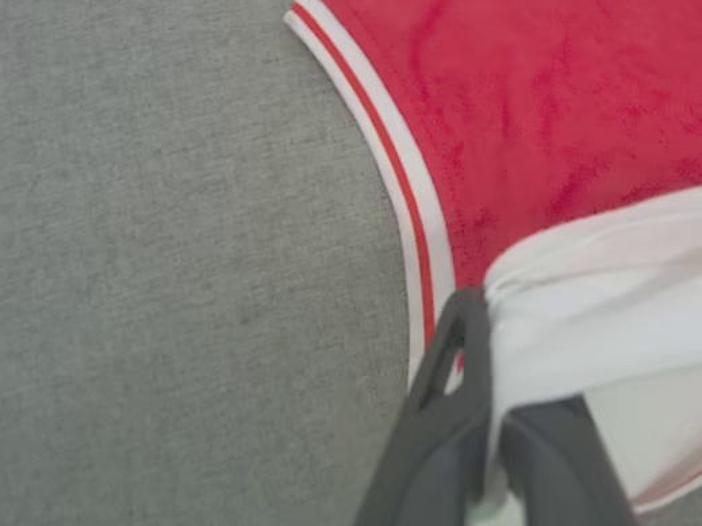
Question: distance camera pixel (271, 217)
Give it in millimetres. Answer in JSON.
Answer: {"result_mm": 230}

Question: From the camera's point of view, is pixel (208, 48) more than 110 mm away? Answer in JSON.
Answer: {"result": true}

Question: What is the distance between the camera and pixel (307, 422) (millimetres)? Answer in JSON.
Answer: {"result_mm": 213}

Question: Give me the range from the camera to pixel (413, 158). Give it in millimetres. Answer in JSON.
Answer: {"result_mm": 227}

